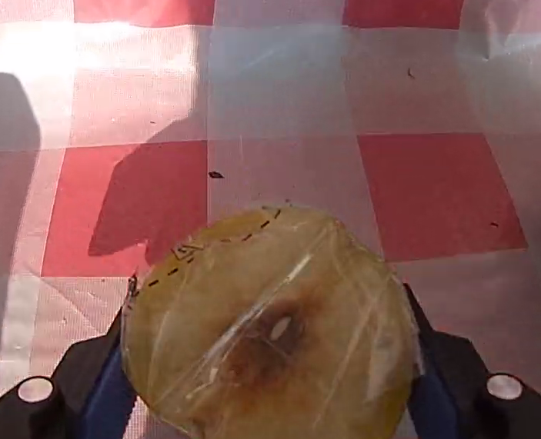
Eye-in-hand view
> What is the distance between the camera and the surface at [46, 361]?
Approximately 15.9 centimetres.
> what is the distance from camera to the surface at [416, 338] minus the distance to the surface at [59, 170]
Approximately -10.8 centimetres.
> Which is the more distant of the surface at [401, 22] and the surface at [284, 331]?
The surface at [401, 22].
